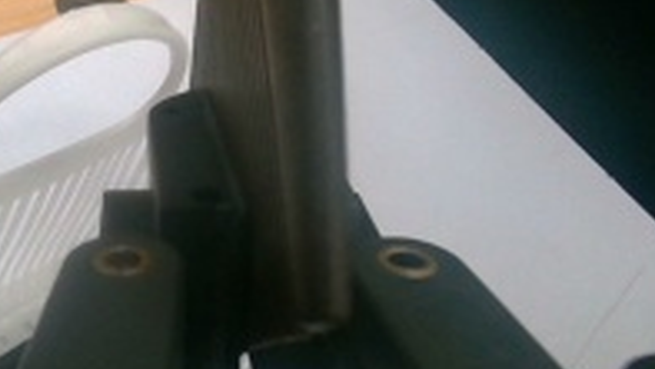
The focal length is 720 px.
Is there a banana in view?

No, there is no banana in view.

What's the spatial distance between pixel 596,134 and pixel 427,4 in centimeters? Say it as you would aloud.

nineteen centimetres

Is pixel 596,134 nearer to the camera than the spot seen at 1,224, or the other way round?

the spot seen at 1,224

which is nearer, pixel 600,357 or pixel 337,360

pixel 337,360

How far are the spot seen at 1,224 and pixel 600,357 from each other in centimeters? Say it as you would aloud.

thirty-four centimetres

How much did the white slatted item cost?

I can't tell its price from the photo.

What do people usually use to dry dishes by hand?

A dish towel

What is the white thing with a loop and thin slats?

It looks like a white plastic item with a rounded loop and a row of thin slats, but I can't tell exactly what it is.

